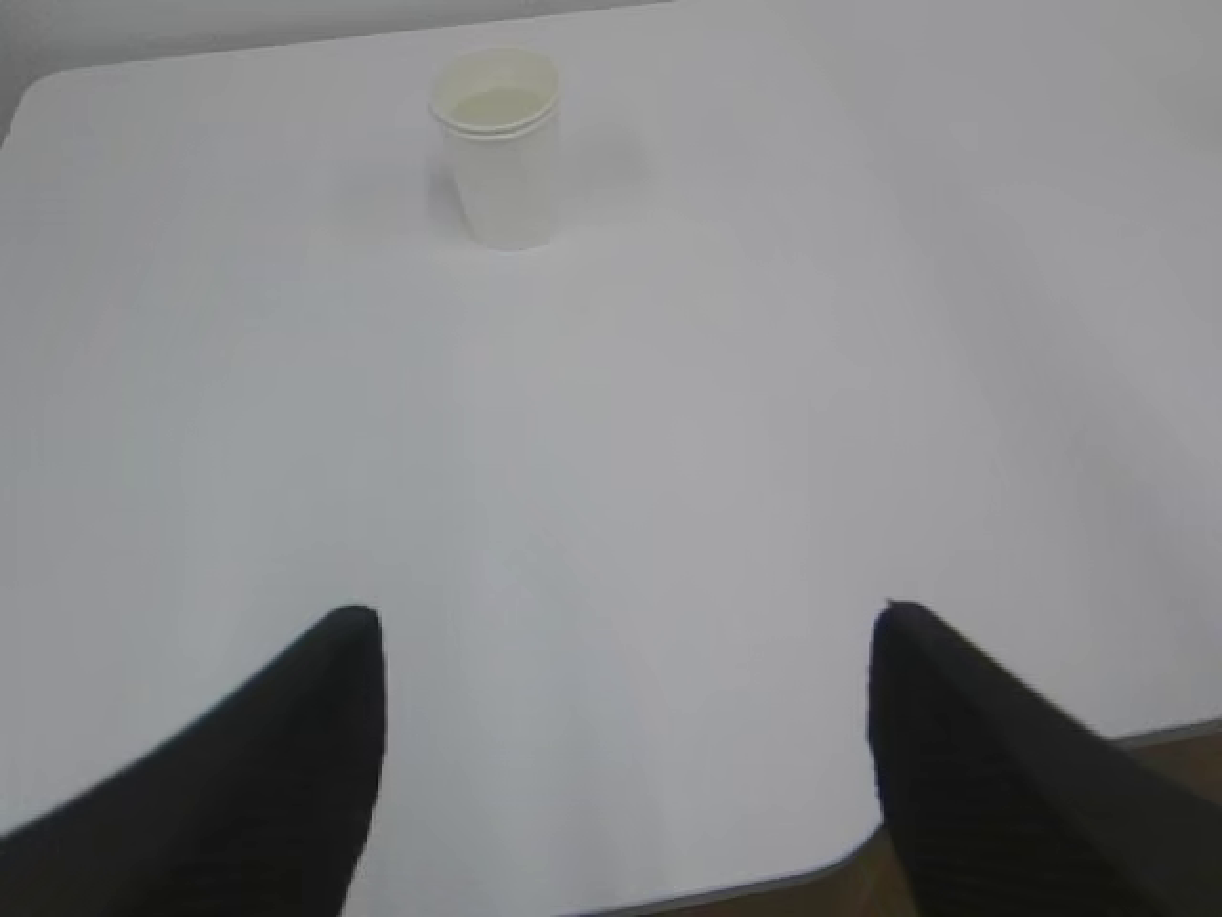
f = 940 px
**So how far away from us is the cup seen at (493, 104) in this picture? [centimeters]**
Approx. 50.1cm.

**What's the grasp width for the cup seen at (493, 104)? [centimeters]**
Approx. 5.8cm.

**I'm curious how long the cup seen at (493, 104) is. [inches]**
Approx. 4.1in.

